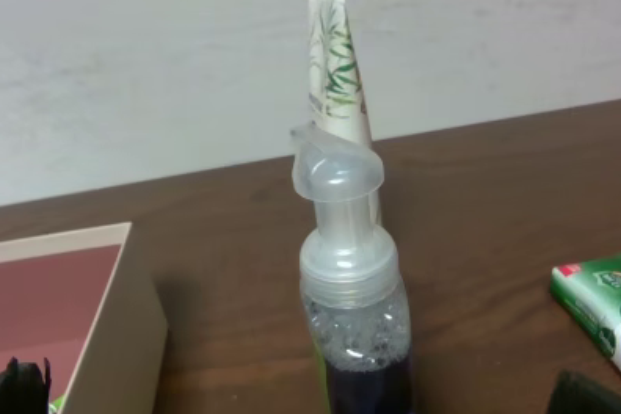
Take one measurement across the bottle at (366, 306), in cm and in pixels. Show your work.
Real size ~ 4.1 cm
Opposite edges: (308, 317), (407, 299)
Size in the image = sqrt((407 - 308)**2 + (317 - 299)**2) = 101 px
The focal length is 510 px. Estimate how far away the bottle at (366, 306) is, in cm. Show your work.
Distance = focal length * real size / size in the image = 510 * 4.1 / 101 = 20.7 cm
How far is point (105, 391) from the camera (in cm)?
24.6
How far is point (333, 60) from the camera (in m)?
0.283
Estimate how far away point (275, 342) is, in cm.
35.2
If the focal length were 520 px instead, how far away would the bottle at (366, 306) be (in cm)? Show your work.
Distance = focal length * real size / size in the image = 520 * 4.1 / 101 = 21.1 cm
